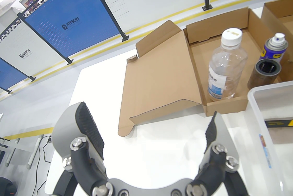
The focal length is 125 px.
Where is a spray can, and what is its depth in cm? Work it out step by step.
Position in the image: (275, 49)
Edge pixels: (271, 59), (280, 33)
Size in the image = √((280 - 271)² + (59 - 33)²) = 28 px
Real size ≈ 5.3 cm
Distance from the camera = focal length × real size / size in the image = 125 × 5.3 / 28 = 23.7 cm
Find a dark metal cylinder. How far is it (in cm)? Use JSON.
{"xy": [262, 75], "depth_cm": 25.9}
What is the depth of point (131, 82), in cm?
48.9
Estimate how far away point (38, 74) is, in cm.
298.8
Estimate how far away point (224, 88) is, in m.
0.27
